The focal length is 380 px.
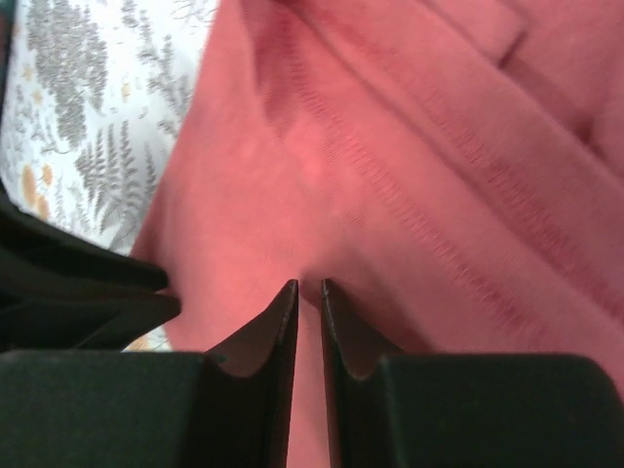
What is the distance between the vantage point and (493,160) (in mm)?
106

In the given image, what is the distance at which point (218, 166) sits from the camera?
0.583ft

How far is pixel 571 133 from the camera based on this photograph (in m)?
0.096

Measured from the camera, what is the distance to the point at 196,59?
0.193 meters

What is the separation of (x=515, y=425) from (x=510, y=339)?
0.284ft

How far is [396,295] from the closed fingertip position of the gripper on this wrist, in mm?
37

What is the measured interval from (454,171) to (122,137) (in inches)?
8.65

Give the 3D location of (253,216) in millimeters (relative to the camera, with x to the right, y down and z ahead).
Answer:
(-26, -9, 169)

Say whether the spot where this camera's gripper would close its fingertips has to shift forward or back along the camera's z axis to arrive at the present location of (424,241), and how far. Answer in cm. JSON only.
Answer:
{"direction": "back", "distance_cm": 3.2}

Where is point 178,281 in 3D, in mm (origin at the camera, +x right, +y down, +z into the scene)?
(-75, 24, 215)

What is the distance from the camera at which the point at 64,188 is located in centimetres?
31.9

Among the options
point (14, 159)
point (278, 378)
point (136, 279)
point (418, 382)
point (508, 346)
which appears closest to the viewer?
point (418, 382)

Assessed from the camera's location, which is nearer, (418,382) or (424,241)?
(418,382)

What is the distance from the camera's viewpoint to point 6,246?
15.8cm

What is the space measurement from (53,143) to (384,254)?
32.7cm

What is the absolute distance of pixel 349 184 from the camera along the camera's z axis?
0.131m

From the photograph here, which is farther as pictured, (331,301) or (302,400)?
(302,400)

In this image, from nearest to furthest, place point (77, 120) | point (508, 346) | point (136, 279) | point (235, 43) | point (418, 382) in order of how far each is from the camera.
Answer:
1. point (418, 382)
2. point (508, 346)
3. point (235, 43)
4. point (136, 279)
5. point (77, 120)

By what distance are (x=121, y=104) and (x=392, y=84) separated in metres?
0.195

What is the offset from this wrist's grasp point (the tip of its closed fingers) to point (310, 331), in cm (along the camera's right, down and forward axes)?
(0.1, 1.9, 0.7)

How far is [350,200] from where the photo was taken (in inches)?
5.19

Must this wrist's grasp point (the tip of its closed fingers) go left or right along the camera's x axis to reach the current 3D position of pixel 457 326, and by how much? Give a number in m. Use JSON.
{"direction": "right", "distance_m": 0.045}

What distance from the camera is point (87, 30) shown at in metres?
0.263

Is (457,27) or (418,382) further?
(457,27)

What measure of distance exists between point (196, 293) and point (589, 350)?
17.1 cm

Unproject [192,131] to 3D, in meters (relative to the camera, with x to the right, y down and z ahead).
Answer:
(-0.058, -0.052, 0.185)

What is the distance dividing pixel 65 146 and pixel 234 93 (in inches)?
8.79
